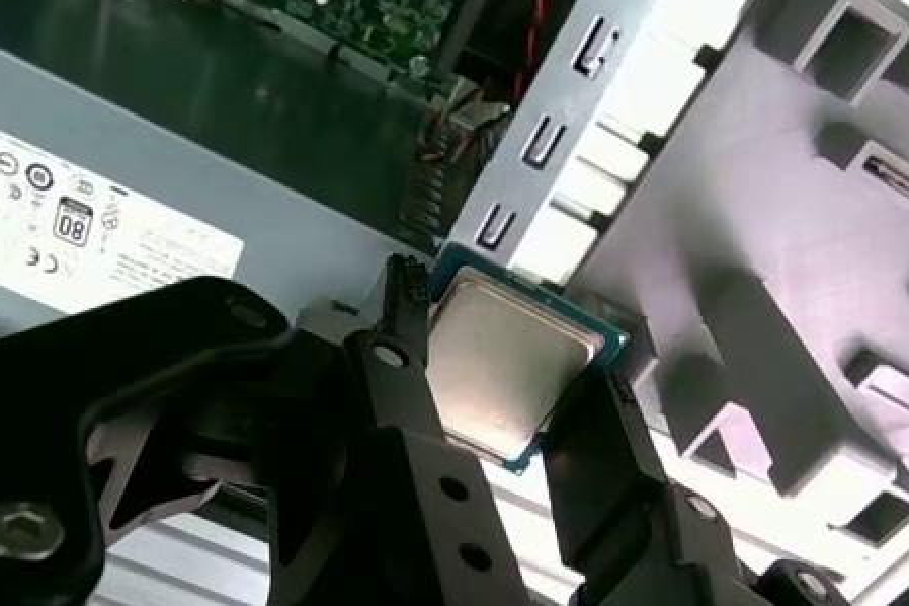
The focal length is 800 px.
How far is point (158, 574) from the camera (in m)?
0.504
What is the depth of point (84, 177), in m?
0.201
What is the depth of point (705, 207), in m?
0.353
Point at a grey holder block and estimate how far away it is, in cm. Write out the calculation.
Location: (831, 33)
Edge pixels: (786, 3), (886, 69)
Size in pixels = sqrt((886 - 786)**2 + (69 - 3)**2) = 120 px
Real size ~ 4.5 cm
Depth = focal length * real size / size in pixels = 800 * 4.5 / 120 = 30.0 cm
